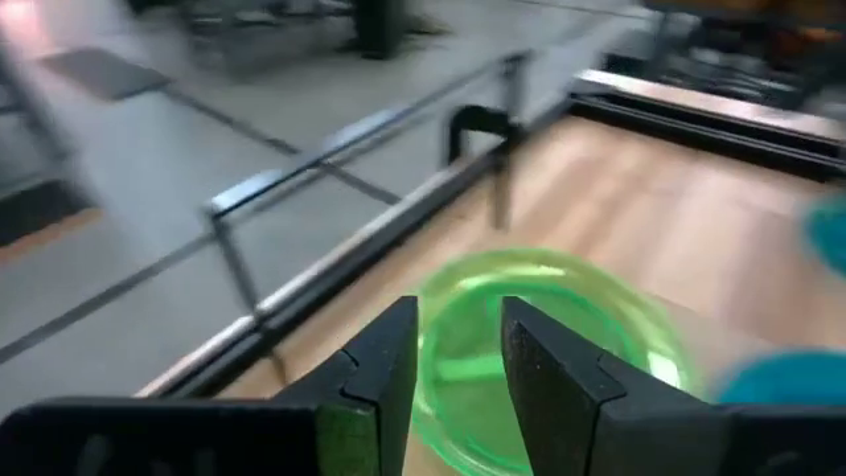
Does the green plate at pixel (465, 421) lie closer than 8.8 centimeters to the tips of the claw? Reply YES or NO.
NO
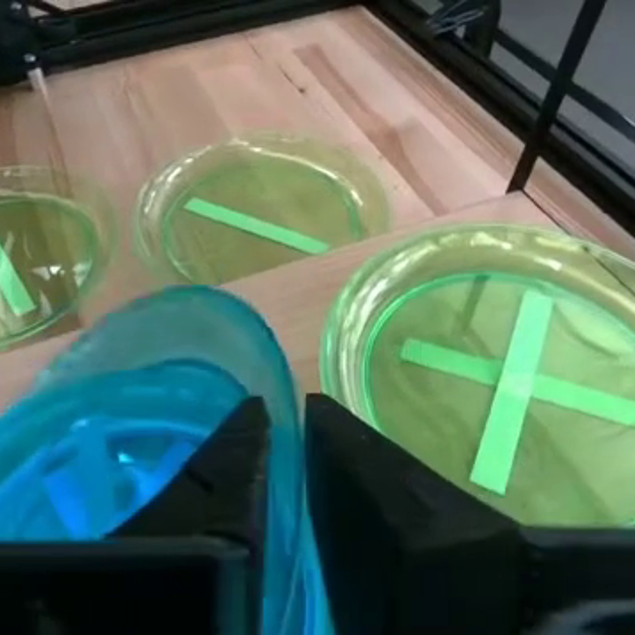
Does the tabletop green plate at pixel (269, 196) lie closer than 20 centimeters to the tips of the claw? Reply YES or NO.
NO
